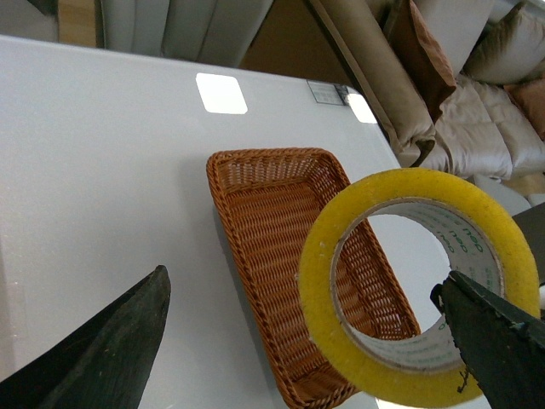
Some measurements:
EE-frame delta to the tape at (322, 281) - 0.5 inches right, then 1.1 inches down, then 1.2 inches forward
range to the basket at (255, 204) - 20.5 inches
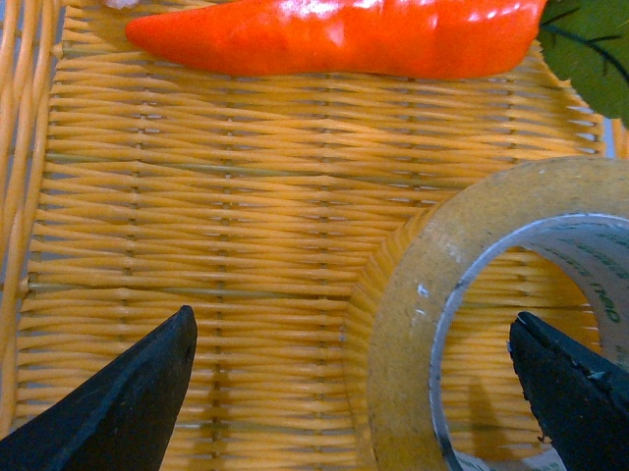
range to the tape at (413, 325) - 3.4 inches
